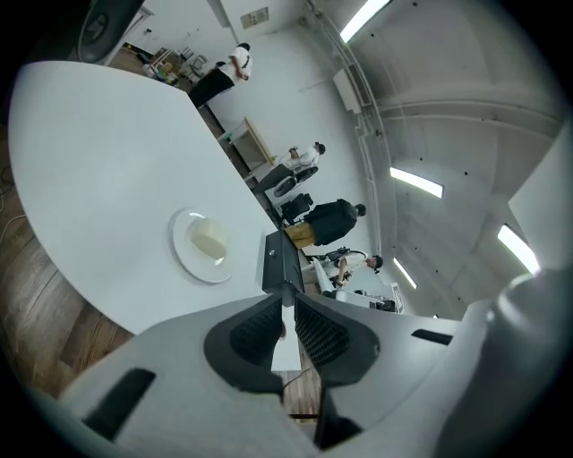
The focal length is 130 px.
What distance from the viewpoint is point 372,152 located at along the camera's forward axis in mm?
2492

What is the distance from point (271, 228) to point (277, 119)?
3.036 m

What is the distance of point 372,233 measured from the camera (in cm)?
415.8

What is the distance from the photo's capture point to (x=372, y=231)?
4.126 meters

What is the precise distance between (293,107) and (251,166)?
65.02 inches

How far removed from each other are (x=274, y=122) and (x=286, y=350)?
3469 millimetres

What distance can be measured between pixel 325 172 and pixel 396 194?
88.07 inches

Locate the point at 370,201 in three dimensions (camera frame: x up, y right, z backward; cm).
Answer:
(79.2, 246.1, -357.3)

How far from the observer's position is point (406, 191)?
2.798 metres

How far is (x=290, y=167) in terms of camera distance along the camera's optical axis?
7.007ft

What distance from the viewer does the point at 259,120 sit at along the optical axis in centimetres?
246.4

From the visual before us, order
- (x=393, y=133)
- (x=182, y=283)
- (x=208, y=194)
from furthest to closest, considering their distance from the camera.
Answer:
(x=393, y=133), (x=208, y=194), (x=182, y=283)

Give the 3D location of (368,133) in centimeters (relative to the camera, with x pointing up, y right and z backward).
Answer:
(198.2, 170.7, -222.4)

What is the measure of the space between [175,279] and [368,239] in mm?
5122

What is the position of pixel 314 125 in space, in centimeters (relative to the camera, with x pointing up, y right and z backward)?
(231.1, 63.3, -257.1)

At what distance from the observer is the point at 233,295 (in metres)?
0.239

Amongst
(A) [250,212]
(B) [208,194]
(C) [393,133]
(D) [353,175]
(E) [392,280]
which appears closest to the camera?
(B) [208,194]

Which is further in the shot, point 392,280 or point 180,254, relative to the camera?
point 392,280

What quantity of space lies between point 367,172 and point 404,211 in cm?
172.9

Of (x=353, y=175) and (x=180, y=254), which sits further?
(x=353, y=175)

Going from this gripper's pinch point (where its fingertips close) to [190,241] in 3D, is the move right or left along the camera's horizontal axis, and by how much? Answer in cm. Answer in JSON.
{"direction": "left", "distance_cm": 17.4}

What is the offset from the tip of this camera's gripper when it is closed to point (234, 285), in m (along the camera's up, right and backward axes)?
(-0.064, -0.115, -0.145)

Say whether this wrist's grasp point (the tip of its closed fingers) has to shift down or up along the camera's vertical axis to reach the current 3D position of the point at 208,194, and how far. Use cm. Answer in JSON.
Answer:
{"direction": "up", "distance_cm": 13.7}

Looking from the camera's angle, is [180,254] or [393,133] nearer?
[180,254]

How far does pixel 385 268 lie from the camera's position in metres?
4.288

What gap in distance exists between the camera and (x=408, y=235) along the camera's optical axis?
3379 millimetres

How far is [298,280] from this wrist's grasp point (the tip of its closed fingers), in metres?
0.303
